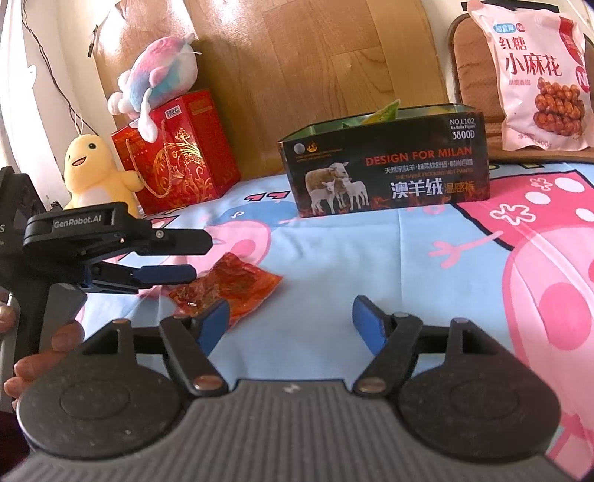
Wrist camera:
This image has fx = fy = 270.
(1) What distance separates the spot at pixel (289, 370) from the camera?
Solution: 13.5 centimeters
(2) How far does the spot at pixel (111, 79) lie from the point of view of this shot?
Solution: 50.9 centimeters
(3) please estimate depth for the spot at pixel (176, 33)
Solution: 41.6 centimeters
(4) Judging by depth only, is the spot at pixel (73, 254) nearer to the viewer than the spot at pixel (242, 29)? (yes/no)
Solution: Yes
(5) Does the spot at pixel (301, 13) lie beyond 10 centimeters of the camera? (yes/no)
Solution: Yes
